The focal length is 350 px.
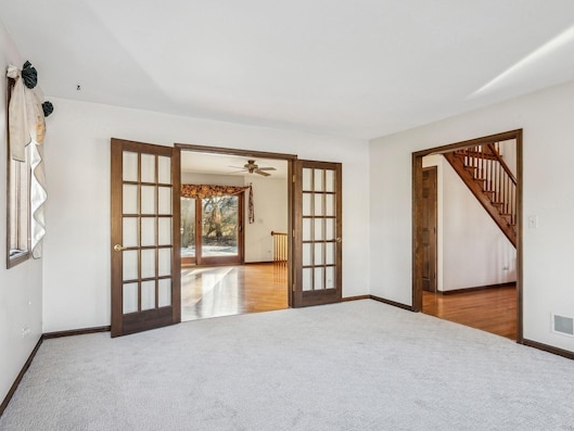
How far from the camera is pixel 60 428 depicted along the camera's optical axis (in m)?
2.03

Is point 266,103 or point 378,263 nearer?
point 266,103

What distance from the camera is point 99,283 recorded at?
378 cm

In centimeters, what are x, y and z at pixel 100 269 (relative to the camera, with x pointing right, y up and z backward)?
(-206, -60, -378)

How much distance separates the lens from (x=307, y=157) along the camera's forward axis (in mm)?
5144

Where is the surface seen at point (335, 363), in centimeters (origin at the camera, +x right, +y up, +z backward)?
(41, -127, -308)

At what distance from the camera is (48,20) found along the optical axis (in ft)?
7.23

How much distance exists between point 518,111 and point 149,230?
4122 mm

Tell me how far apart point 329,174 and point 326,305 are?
1927 millimetres

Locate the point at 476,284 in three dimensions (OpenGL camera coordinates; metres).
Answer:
(3.27, -1.20, -6.32)

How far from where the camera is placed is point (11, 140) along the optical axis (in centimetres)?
223

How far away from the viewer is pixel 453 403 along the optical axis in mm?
2454

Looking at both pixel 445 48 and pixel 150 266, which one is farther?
pixel 150 266

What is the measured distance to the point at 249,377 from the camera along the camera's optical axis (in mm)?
2770

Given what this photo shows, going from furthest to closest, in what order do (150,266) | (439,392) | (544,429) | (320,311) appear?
(320,311) → (150,266) → (439,392) → (544,429)

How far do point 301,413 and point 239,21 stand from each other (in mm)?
2544

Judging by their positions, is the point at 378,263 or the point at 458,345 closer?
the point at 458,345

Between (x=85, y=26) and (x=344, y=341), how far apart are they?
3461 millimetres

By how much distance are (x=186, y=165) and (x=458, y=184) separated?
18.9 feet

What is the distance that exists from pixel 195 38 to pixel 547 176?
11.3 feet

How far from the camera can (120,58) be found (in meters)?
2.74

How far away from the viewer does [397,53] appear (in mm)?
2765

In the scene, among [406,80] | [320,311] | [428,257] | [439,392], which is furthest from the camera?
[428,257]
